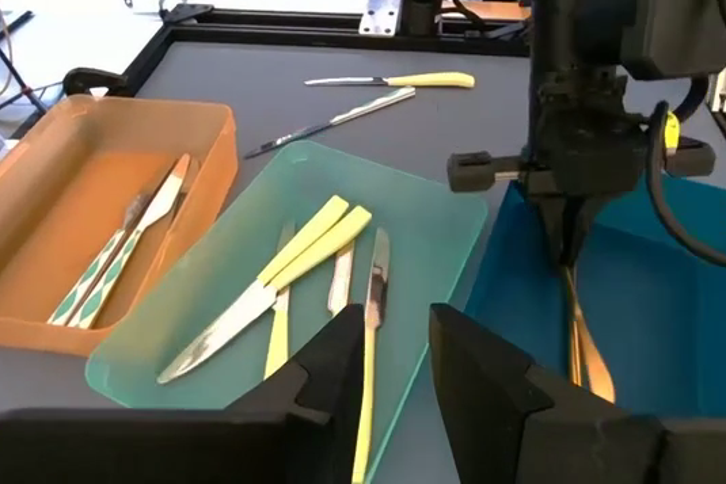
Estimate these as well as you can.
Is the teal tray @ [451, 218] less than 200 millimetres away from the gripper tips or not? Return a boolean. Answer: False
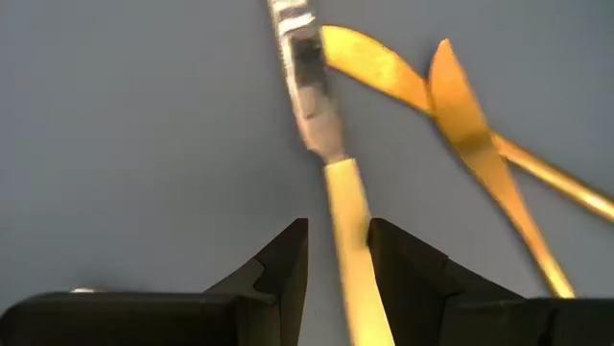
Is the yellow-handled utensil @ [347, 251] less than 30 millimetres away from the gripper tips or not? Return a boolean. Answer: True
